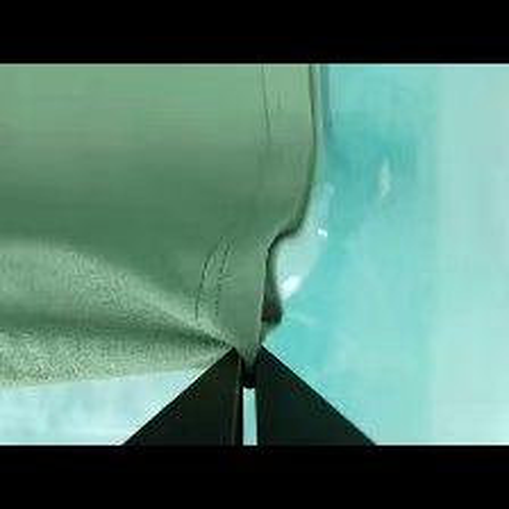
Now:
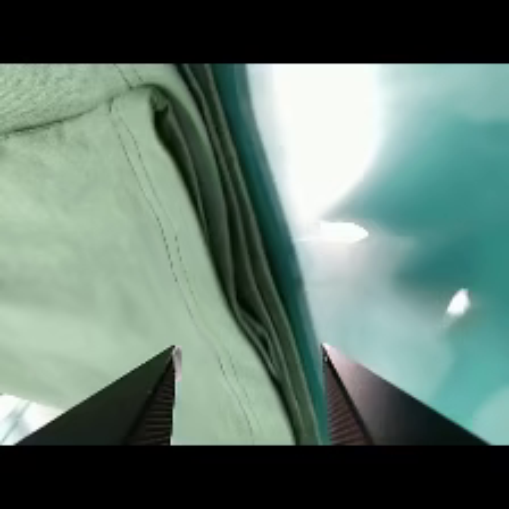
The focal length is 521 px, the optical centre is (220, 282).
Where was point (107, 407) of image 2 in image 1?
on the gripper
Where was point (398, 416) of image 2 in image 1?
on the gripper
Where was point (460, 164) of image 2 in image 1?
out of view
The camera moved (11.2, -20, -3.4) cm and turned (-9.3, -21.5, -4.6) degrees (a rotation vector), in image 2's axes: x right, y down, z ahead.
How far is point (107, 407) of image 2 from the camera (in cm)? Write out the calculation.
Same point in image 1: it moves with the camera, so can't triangulate
Depth ≈ 12.0 cm
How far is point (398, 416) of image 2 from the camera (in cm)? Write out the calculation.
Same point in image 1: it moves with the camera, so can't triangulate
Depth ≈ 11.9 cm
